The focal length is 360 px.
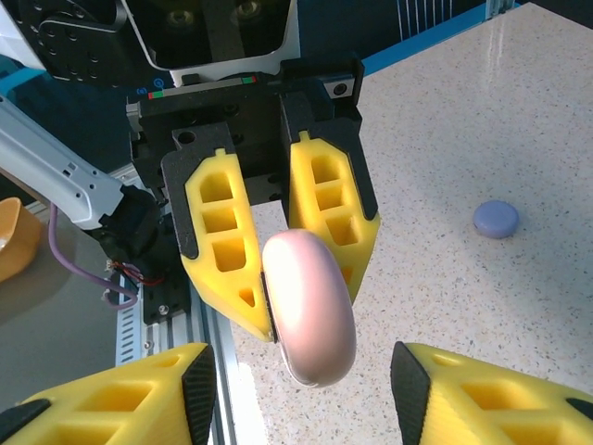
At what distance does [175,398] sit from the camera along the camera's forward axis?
0.067m

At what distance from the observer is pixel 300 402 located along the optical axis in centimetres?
39.1

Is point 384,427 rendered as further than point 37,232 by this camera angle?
No

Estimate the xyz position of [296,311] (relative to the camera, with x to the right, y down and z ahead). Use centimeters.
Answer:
(0.0, 2.2, 9.5)

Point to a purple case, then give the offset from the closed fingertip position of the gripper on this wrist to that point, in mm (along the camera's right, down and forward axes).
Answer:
[496, 219], offset (234, -43, 334)

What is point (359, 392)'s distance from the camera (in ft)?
1.246

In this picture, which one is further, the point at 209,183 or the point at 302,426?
the point at 302,426

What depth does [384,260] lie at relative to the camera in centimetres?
46.1

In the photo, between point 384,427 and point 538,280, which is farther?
point 538,280

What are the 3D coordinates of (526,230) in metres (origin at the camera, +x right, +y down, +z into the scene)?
(0.273, 0.005, 0.428)

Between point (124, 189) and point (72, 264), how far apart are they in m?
0.114

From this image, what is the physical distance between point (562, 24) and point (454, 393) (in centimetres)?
80.5

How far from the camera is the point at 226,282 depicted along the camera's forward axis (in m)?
0.117

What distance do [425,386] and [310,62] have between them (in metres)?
0.126

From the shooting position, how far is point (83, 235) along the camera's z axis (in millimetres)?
692

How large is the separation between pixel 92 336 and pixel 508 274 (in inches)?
22.41

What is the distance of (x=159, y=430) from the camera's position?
0.060 m

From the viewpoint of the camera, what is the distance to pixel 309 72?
148 mm
